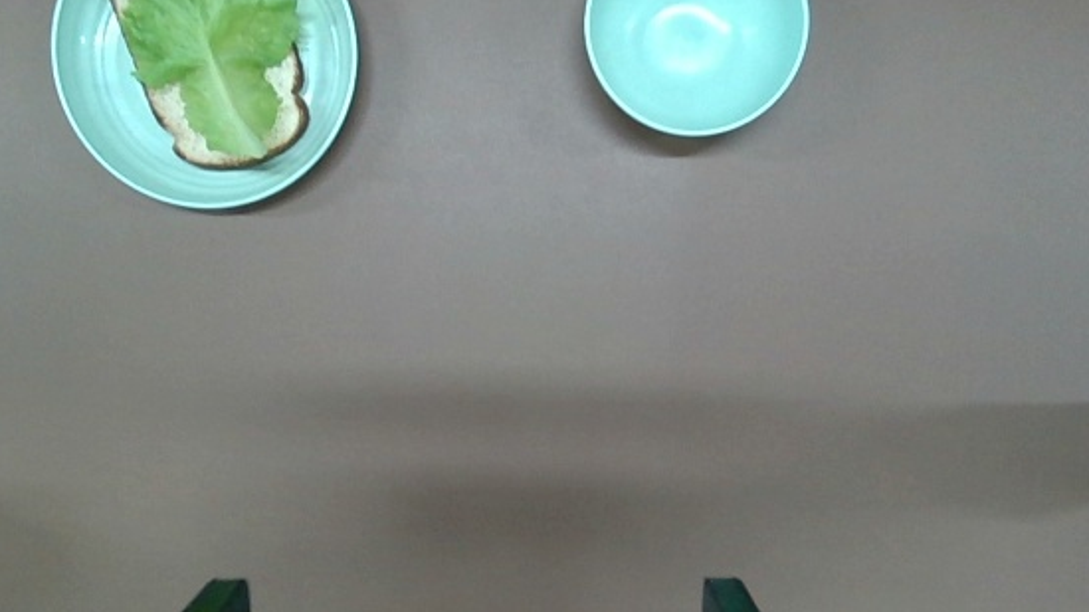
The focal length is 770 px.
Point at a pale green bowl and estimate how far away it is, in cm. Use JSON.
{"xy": [699, 18], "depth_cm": 49.9}
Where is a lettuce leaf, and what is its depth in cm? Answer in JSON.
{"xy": [210, 20], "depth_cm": 47.9}
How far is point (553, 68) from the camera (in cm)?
51.4
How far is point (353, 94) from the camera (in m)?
0.517
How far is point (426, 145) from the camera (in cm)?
52.0
